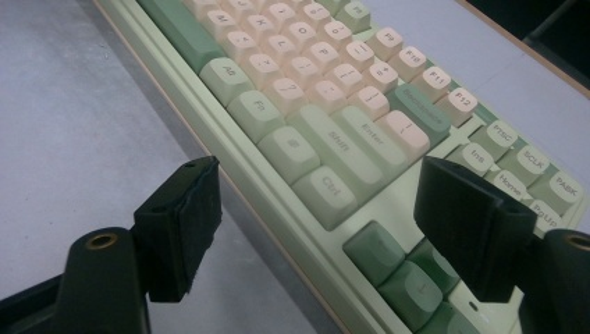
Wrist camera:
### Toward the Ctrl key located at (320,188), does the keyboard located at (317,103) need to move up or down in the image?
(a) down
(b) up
a

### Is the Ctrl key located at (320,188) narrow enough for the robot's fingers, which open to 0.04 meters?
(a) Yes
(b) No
a

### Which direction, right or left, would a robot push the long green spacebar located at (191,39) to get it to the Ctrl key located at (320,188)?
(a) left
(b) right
b

